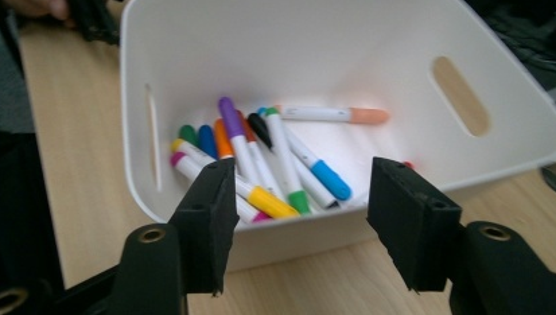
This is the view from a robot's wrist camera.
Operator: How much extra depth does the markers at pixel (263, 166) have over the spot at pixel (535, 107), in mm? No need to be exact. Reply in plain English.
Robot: From the camera, the markers at pixel (263, 166) are more distant than the spot at pixel (535, 107) by 86 millimeters.
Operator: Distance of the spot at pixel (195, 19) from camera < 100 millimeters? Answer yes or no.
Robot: no
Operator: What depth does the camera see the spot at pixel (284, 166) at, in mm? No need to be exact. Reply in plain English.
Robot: The spot at pixel (284, 166) appears at a camera distance of 282 millimeters.
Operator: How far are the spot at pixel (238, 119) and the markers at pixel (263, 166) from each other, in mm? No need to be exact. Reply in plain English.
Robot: As the crow flies, the spot at pixel (238, 119) to the markers at pixel (263, 166) is 53 millimeters.
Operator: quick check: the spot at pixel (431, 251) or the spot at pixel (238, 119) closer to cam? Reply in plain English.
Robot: Comparing the spot at pixel (431, 251) with the spot at pixel (238, 119), the nearer to the camera is the spot at pixel (431, 251).
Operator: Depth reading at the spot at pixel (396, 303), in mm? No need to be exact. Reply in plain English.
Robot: In this image, the depth of the spot at pixel (396, 303) is roughly 255 millimeters.
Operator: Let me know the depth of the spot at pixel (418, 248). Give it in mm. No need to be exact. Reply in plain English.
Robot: By my estimate, the spot at pixel (418, 248) is 72 millimeters from the camera.
